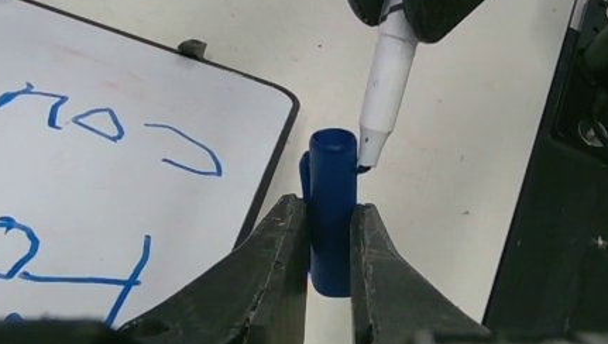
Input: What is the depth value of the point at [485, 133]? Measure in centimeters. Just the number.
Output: 52.9
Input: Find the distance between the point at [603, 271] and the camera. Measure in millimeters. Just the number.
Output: 482
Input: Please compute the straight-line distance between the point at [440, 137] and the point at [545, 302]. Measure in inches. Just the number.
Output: 6.2
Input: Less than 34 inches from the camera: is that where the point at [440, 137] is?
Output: Yes
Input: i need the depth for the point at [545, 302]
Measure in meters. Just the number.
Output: 0.462
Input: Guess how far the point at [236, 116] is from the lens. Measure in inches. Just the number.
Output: 16.3
